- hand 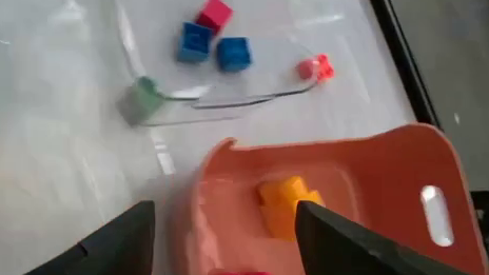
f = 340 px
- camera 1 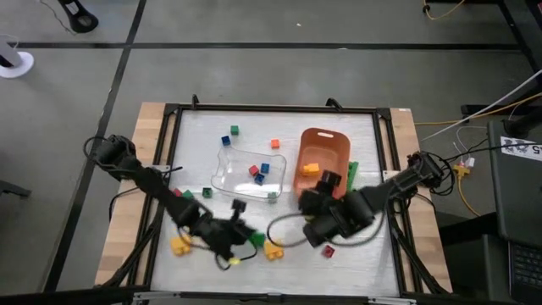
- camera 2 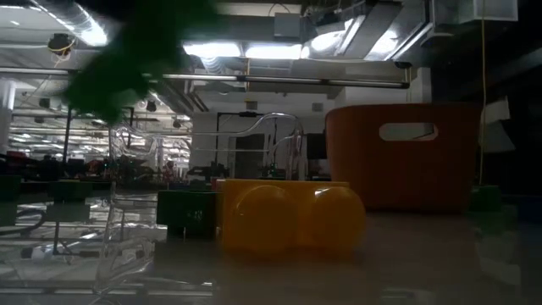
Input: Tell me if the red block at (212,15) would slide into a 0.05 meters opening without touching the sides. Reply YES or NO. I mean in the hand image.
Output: YES
